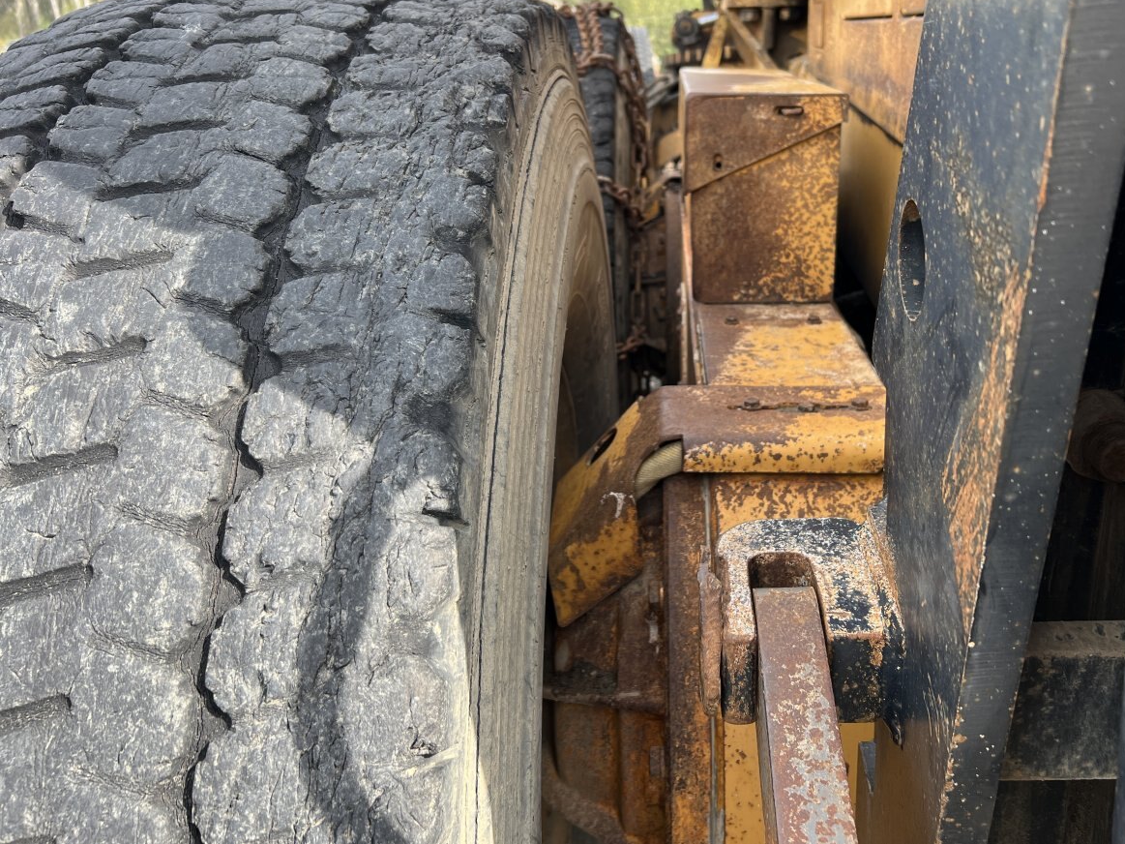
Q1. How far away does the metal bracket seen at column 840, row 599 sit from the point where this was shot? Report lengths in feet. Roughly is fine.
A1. 4 feet.

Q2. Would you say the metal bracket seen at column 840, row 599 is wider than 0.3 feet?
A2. Yes.

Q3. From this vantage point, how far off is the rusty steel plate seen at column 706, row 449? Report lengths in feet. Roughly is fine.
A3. 4 feet.

